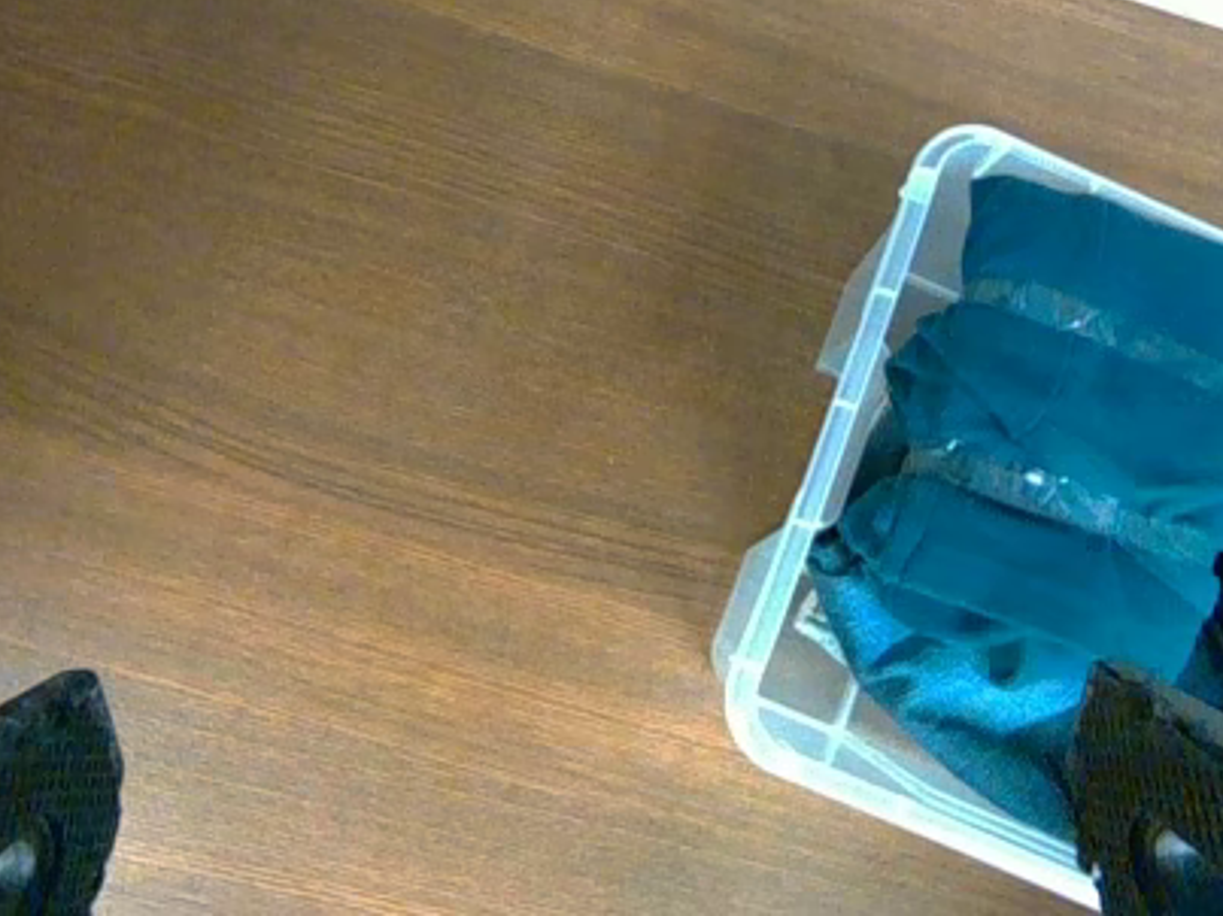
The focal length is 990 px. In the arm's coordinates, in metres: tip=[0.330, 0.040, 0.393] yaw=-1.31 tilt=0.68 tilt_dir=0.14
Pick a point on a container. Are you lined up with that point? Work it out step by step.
Container: at (863, 344)
Where the gripper would land if lowered straight down: (520, 618)
Gap right in the image ≈ 0.134 m
Gap up in the image ≈ 0.113 m
Image right, in the arm's axes = (cos(yaw), sin(yaw)) = (cos(-1.31), sin(-1.31)) = (0.258, -0.966)
Image up, in the arm's axes = (-sin(yaw), cos(yaw)) = (0.966, 0.258)
Move = gap right * image right + gap up * image up = 0.134 * (0.258, -0.966) + 0.113 * (0.966, 0.258) = (0.144, -0.100) m
Goal = tip + move = (0.330, 0.040) + (0.144, -0.100) = (0.474, -0.060) m
Length of the move = sqrt(0.144^2 + (-0.100)^2) = 0.175 m
Lined up (within 0.02 m)? 0.175 >= 0.02, so no
